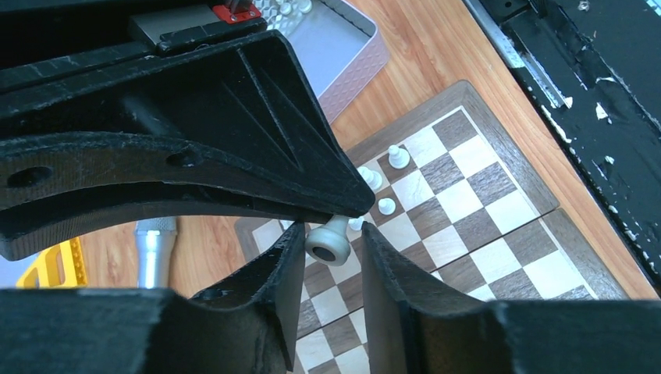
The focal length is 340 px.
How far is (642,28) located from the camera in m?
0.29

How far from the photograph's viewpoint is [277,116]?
12.4 centimetres

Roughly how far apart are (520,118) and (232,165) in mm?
307

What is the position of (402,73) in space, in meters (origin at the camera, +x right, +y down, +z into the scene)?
(0.079, -0.126, 0.372)

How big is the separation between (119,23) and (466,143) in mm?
280

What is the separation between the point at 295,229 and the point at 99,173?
0.218 ft

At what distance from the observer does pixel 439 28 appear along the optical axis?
0.37 m

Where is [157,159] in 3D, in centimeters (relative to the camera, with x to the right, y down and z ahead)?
(-4.6, -0.7, 9.0)

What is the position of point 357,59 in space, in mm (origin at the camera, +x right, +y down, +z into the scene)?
(28, -129, 344)

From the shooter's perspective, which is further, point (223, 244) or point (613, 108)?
point (223, 244)

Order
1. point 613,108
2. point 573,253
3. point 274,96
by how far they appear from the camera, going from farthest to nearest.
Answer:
point 613,108 > point 573,253 > point 274,96

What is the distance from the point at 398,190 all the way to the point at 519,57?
0.18 metres

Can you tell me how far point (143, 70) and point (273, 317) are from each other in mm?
70

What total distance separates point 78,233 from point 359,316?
0.25 m

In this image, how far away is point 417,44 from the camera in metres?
0.37

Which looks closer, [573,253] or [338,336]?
[573,253]

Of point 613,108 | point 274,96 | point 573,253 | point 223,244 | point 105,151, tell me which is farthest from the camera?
point 223,244

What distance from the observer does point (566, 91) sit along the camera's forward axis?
12.11 inches

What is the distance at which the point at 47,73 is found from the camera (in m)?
0.07

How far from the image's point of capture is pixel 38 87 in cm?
7.2

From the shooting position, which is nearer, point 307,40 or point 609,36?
point 609,36

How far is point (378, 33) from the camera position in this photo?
1.112ft

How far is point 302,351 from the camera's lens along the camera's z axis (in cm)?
32.4
